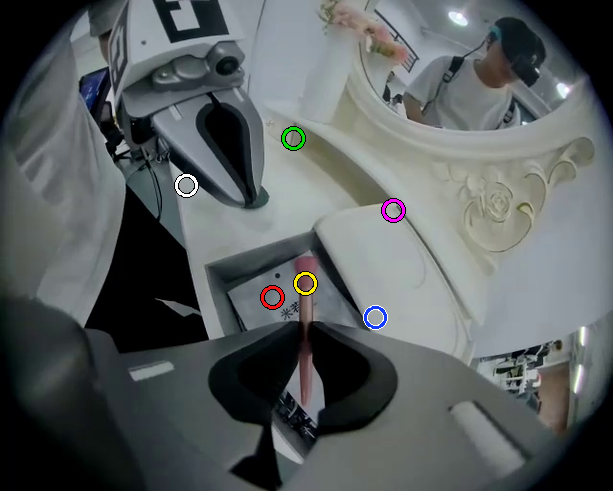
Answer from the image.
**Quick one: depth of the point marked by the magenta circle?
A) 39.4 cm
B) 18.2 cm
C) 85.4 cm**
B

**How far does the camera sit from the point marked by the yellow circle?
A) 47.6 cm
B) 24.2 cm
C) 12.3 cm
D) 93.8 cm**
C

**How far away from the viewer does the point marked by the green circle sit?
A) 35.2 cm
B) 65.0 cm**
A

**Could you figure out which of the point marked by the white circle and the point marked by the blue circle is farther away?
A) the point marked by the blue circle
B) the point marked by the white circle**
B

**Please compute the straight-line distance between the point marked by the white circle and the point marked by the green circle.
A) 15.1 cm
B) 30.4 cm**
B

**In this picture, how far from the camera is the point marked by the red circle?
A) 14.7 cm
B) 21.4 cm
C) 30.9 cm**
A

